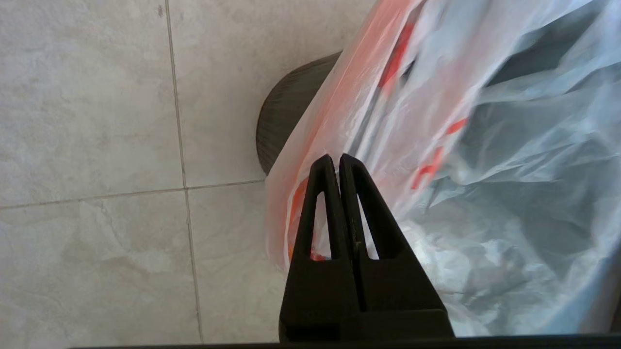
Input: Can you tell how far the spot at pixel column 33, row 71 is from the camera? Roughly is fine.
Output: 308 mm
Input: depth of the spot at pixel column 67, row 152
Roughly is fine.
Output: 333 mm
Input: depth from camera for the spot at pixel column 228, row 124
Roughly is fine.
Output: 385 mm
Input: distance camera the spot at pixel column 67, row 300
Roughly is fine.
Output: 365 mm
Input: From this vantage point, how far off is the spot at pixel column 214, row 89? Roughly is fine.
Output: 370 mm
Input: is the spot at pixel column 313, row 56 further away than 200 mm from cam
Output: yes
Input: Are the camera and the spot at pixel column 185, row 226 separated by more than 200 mm?
Output: yes
Input: How much is the distance from the spot at pixel column 67, row 152 to the spot at pixel column 228, row 124? Roughly is fine.
Output: 172 mm
